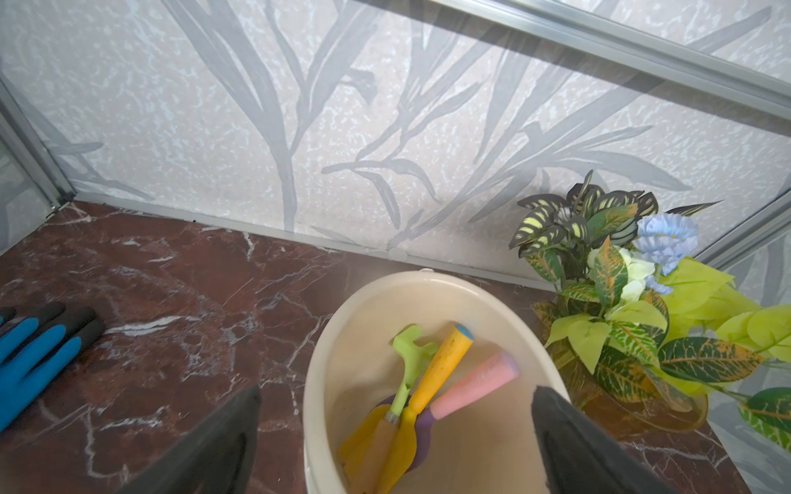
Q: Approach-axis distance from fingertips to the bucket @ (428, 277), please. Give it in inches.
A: I'd say 7 in.
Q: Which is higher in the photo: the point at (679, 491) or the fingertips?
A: In the photo, the fingertips appear higher than the point at (679, 491).
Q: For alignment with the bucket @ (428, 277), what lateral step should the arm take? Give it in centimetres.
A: From here, 4 cm right.
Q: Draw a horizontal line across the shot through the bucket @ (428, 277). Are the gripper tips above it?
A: No.
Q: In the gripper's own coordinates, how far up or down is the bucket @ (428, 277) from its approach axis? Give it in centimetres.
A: Move the gripper 7 cm down.
